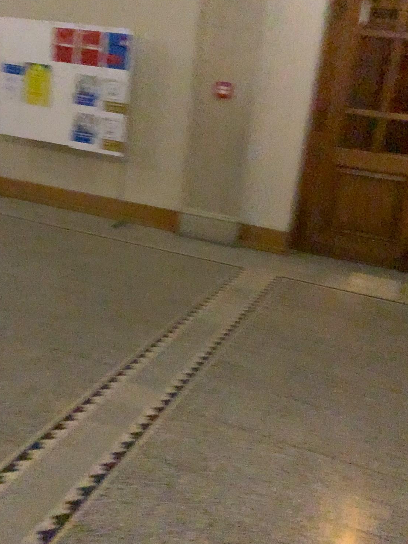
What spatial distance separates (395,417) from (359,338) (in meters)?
1.00

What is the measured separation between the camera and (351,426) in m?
2.83

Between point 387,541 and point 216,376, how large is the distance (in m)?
1.24

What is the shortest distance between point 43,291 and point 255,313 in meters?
1.47

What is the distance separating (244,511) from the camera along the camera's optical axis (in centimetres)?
214

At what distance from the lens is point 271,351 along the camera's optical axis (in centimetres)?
352

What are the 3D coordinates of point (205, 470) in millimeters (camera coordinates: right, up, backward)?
(6, -780, -2345)

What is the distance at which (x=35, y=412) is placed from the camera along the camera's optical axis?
257 cm

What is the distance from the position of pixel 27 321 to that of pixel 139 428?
4.05 feet

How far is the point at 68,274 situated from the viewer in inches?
171

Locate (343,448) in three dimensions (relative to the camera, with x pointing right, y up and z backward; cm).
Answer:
(61, -78, -263)

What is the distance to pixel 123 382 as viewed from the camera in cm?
295

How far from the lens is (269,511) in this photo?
216 cm

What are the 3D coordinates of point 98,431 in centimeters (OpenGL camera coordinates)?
(-45, -68, -251)

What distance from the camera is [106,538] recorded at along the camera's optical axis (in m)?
1.94

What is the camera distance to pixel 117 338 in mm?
3430
